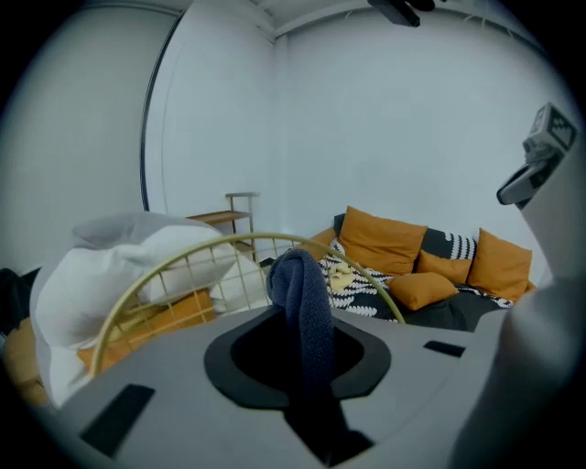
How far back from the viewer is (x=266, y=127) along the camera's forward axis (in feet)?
3.529

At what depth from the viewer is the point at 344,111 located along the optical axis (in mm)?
800

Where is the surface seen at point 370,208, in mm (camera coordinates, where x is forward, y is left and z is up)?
(916, -565, 200)

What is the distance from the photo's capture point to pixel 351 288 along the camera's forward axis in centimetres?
61.3

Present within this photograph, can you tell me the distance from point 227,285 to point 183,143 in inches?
34.89

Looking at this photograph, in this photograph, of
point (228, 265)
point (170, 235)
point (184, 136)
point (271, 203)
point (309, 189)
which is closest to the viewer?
point (170, 235)

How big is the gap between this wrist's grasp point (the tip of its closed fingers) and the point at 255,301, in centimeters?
52.1

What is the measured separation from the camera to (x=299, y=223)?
1.312 meters

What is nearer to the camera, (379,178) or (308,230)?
(379,178)

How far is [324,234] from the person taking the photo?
0.894m

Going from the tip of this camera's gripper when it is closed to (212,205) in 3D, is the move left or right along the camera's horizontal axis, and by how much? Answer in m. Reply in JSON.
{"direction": "left", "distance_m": 0.573}

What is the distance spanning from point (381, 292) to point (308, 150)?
3.829 feet

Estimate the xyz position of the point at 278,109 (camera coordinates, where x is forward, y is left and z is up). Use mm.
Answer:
(1086, 136, 1258)

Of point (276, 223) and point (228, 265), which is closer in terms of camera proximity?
point (228, 265)

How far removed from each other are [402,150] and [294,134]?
89.1 cm

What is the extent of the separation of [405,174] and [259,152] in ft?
3.767

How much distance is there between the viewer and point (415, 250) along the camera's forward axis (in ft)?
2.170

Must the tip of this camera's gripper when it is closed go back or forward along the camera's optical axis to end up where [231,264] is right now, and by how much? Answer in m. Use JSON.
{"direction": "forward", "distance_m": 0.301}

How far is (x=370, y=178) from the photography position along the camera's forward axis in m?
0.860

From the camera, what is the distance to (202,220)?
0.648 m

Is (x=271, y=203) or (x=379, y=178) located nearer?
(x=379, y=178)

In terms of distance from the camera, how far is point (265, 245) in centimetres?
137.8

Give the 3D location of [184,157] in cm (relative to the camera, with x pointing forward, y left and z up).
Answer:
(65.7, 66.8, 48.9)

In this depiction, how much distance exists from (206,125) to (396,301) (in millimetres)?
1468

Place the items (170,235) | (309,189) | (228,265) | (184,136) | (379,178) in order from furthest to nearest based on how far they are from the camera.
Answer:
(309,189)
(379,178)
(184,136)
(228,265)
(170,235)

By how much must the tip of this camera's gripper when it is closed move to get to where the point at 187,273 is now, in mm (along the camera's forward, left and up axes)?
(182, 272, -41)

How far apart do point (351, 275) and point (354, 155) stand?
2.730 feet
